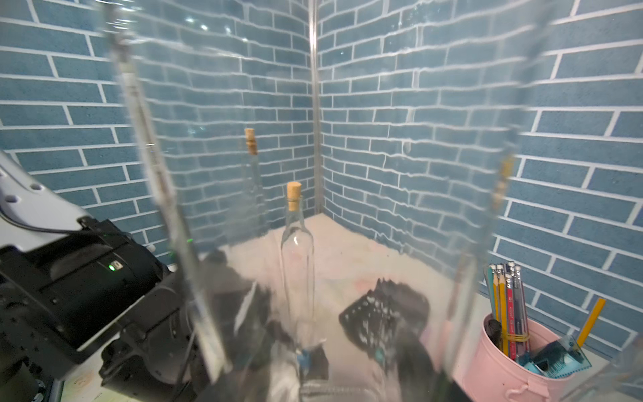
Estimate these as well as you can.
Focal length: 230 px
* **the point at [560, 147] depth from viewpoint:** 0.406 m
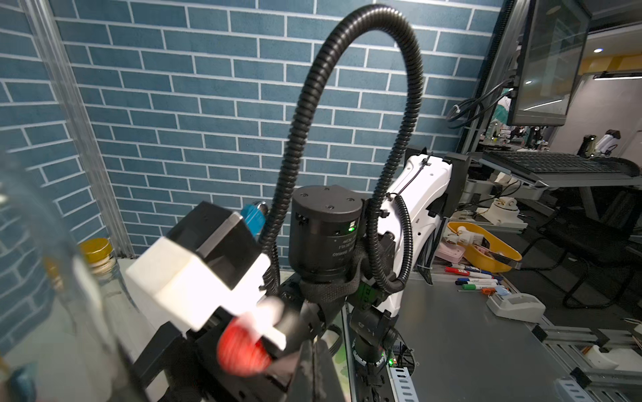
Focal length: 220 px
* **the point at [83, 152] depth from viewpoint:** 0.608 m
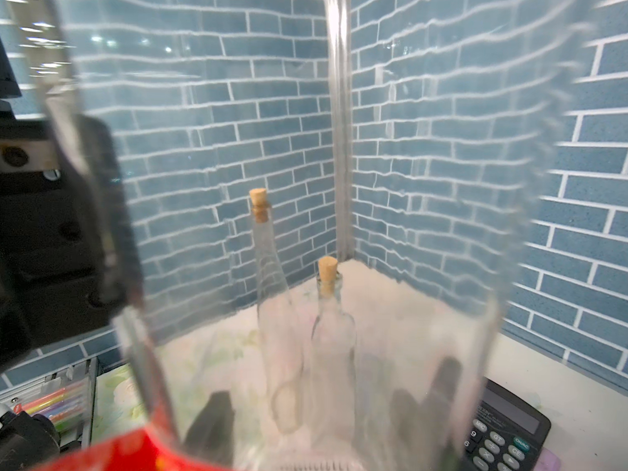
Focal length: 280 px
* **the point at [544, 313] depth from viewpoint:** 0.542 m
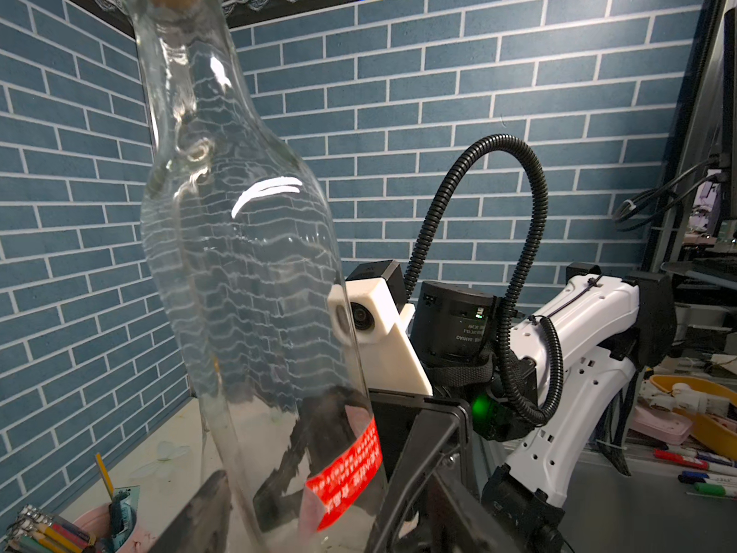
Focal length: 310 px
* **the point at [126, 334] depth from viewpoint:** 0.639 m
